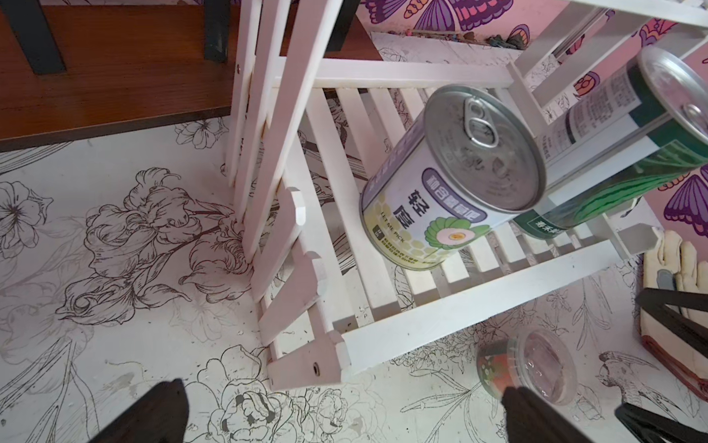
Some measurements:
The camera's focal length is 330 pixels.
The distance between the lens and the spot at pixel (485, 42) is 0.67 m.
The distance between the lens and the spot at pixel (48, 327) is 0.24 m.
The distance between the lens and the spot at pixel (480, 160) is 0.17 m.
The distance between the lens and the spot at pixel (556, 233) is 0.27 m.
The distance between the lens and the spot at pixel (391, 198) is 0.19 m.
